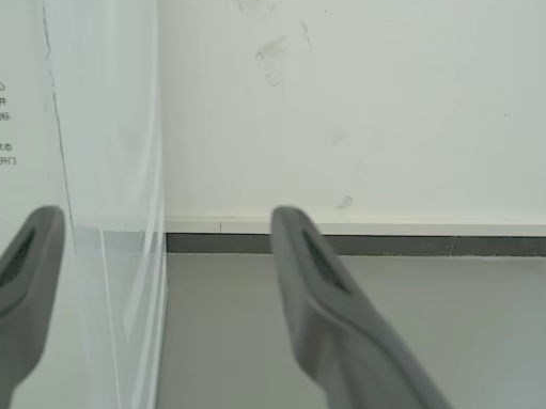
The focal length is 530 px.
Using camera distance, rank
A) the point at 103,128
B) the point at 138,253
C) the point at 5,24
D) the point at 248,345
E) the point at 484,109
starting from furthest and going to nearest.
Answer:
1. the point at 484,109
2. the point at 248,345
3. the point at 138,253
4. the point at 103,128
5. the point at 5,24

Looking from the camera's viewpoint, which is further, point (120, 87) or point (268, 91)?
point (268, 91)

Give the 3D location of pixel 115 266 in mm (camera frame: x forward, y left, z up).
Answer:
(361, 110, -44)

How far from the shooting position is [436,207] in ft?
3.176

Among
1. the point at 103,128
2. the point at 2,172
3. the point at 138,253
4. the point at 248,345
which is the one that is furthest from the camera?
the point at 248,345

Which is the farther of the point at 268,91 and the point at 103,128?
the point at 268,91

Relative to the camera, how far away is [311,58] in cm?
82.8

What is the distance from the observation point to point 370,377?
80mm

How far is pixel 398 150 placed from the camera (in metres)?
0.910

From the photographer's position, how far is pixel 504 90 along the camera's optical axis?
0.883m

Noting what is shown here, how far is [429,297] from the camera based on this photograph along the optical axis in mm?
920

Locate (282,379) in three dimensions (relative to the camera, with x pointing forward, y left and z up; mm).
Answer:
(746, -11, -238)

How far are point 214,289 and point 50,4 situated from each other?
29.01 inches

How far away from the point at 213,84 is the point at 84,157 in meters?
0.603

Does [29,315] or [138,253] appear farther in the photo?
[138,253]

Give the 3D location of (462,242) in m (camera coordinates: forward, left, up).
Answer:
(0.998, -0.318, -0.065)

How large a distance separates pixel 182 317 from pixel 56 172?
64.6 cm

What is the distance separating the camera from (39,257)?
0.090 m

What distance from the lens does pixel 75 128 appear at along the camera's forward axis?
0.236 m

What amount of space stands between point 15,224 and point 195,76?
632mm

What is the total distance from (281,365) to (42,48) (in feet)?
2.125

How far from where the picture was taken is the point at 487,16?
2.713 ft

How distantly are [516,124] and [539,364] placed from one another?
1.179 feet
